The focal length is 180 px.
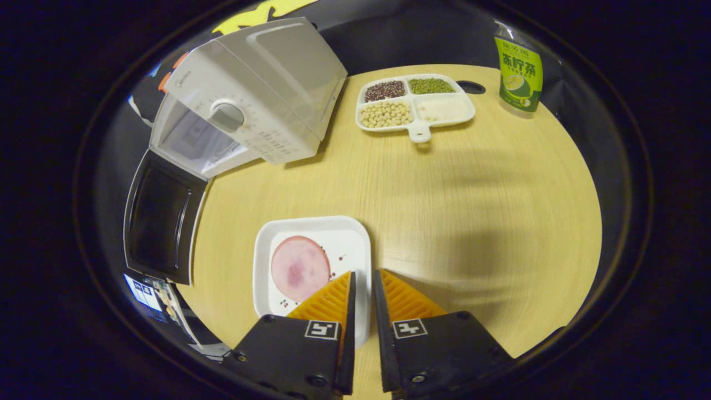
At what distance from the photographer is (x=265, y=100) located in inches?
4.84

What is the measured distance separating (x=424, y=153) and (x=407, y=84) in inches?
6.20

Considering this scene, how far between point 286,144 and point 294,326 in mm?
198

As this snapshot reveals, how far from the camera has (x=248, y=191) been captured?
274mm

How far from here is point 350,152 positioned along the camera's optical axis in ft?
0.692

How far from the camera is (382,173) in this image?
0.182 metres

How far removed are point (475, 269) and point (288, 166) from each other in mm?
274

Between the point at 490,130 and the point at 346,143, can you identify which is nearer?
the point at 490,130

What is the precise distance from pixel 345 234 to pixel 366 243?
0.029 m

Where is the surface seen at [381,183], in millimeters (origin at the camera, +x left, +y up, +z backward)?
(-24, 25, -179)

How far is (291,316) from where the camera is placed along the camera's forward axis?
0.246 ft

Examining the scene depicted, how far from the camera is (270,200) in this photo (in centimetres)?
23.7

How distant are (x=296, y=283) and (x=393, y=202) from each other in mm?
136

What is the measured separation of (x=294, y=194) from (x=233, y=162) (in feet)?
0.713

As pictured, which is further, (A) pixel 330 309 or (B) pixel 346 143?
(B) pixel 346 143

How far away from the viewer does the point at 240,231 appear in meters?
0.243

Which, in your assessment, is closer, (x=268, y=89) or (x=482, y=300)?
(x=482, y=300)

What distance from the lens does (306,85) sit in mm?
174

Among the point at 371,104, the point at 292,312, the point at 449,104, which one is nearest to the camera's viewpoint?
the point at 292,312

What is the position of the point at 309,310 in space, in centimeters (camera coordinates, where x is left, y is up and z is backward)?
(2.8, -7.0, -8.4)

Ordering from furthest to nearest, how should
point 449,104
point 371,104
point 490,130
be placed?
point 371,104, point 449,104, point 490,130

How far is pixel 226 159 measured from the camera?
28.9cm

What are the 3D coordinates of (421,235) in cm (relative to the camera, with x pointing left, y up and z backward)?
(-5.5, -3.0, -14.4)
